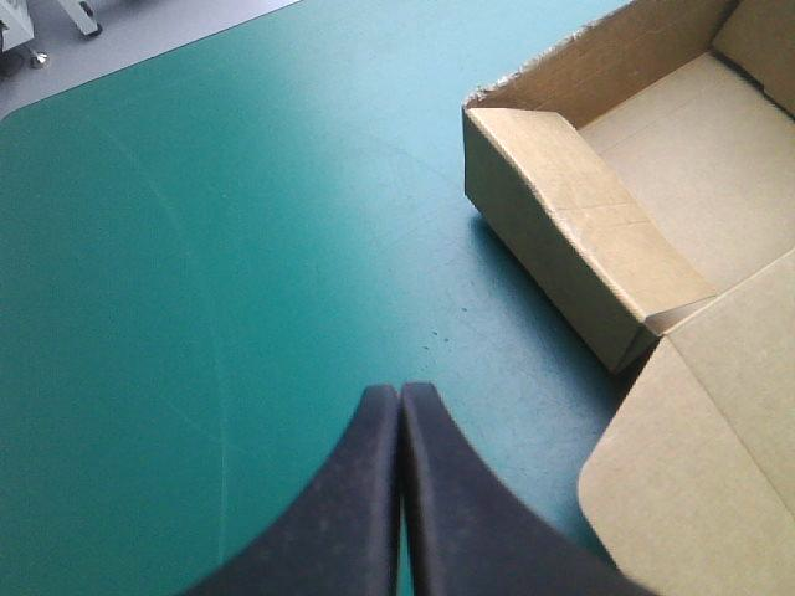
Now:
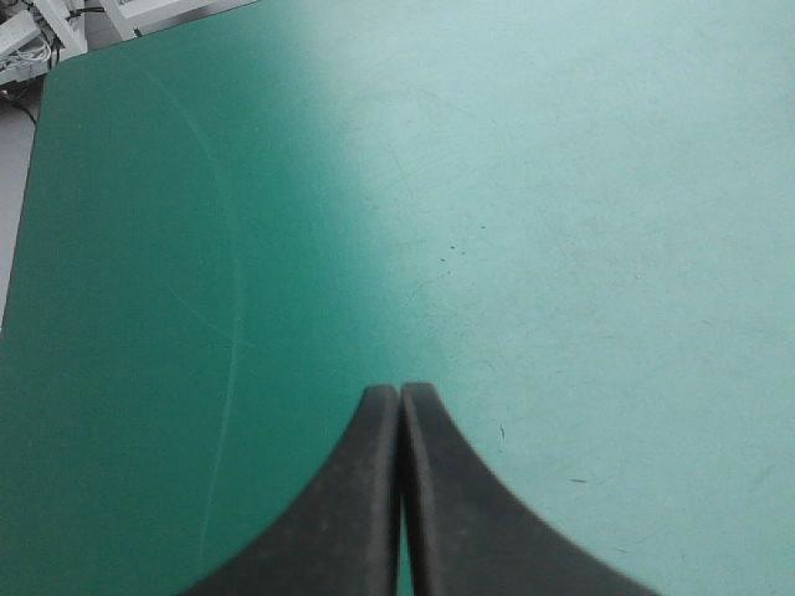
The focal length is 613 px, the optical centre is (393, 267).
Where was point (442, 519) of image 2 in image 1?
on the gripper
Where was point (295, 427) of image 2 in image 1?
hidden
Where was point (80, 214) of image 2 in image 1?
[50, 299]
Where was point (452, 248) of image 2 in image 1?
[435, 334]
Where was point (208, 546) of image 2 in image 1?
out of view
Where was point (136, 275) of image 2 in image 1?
[115, 370]
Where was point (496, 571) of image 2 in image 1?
on the gripper
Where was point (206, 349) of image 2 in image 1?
[195, 454]
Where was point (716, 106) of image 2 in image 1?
[692, 165]
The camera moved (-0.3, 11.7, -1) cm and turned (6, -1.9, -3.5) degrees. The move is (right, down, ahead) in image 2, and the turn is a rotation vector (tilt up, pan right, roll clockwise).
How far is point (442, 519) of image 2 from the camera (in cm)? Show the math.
Match in image 1: it moves with the camera, so can't triangulate
Estimated depth: about 7.3 cm
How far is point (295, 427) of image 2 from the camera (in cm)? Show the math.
Match in image 1: hidden, so can't triangulate
Estimated depth: about 41.2 cm
